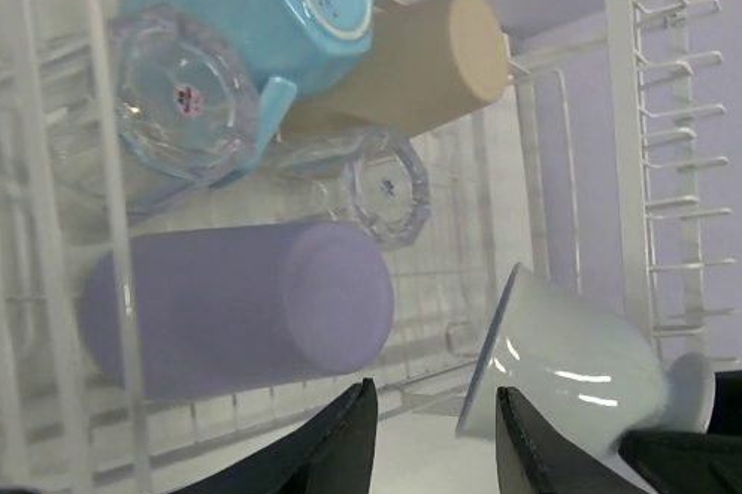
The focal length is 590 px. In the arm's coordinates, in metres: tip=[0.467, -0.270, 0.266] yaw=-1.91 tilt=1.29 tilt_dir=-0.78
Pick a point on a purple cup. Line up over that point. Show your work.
Purple cup: at (236, 309)
Where the gripper would land: (26, 405)
Error right in the picture ~ 0.008 m
Error up in the picture ~ 0.034 m
Picture right, in the arm's axes = (cos(yaw), sin(yaw)) = (cos(-1.91), sin(-1.91)) = (-0.333, -0.943)
Picture up, in the arm's axes = (-sin(yaw), cos(yaw)) = (0.943, -0.333)
Move = error right * picture right + error up * picture up = 0.008 * (-0.333, -0.943) + 0.034 * (0.943, -0.333) = (0.029, -0.019) m
Goal = tip + move = (0.467, -0.270) + (0.029, -0.019) = (0.496, -0.289) m
Distance to move = sqrt(0.029**2 + (-0.019)**2) = 0.035 m
Lined up before moving (within 0.02 m)? 0.035 >= 0.02, so no
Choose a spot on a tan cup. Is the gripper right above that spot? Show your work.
Tan cup: at (415, 63)
Where the gripper would land: (26, 405)
Error right in the picture ~ 0.106 m
Error up in the picture ~ 0.190 m
Picture right, in the arm's axes = (cos(yaw), sin(yaw)) = (cos(-1.91), sin(-1.91)) = (-0.333, -0.943)
Picture up, in the arm's axes = (-sin(yaw), cos(yaw)) = (0.943, -0.333)
Move = error right * picture right + error up * picture up = 0.106 * (-0.333, -0.943) + 0.190 * (0.943, -0.333) = (0.144, -0.163) m
Goal = tip + move = (0.467, -0.270) + (0.144, -0.163) = (0.611, -0.433) m
Distance to move = sqrt(0.144**2 + (-0.163)**2) = 0.217 m
Lined up (within 0.02 m)? 0.217 >= 0.02, so no
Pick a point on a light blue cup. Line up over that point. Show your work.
Light blue cup: at (281, 11)
Where the gripper would land: (26, 405)
Error right in the picture ~ 0.014 m
Error up in the picture ~ 0.160 m
Picture right, in the arm's axes = (cos(yaw), sin(yaw)) = (cos(-1.91), sin(-1.91)) = (-0.333, -0.943)
Picture up, in the arm's axes = (-sin(yaw), cos(yaw)) = (0.943, -0.333)
Move = error right * picture right + error up * picture up = 0.014 * (-0.333, -0.943) + 0.160 * (0.943, -0.333) = (0.146, -0.066) m
Goal = tip + move = (0.467, -0.270) + (0.146, -0.066) = (0.613, -0.336) m
Distance to move = sqrt(0.146**2 + (-0.066)**2) = 0.160 m
Lined up before moving (within 0.02 m)? 0.160 >= 0.02, so no
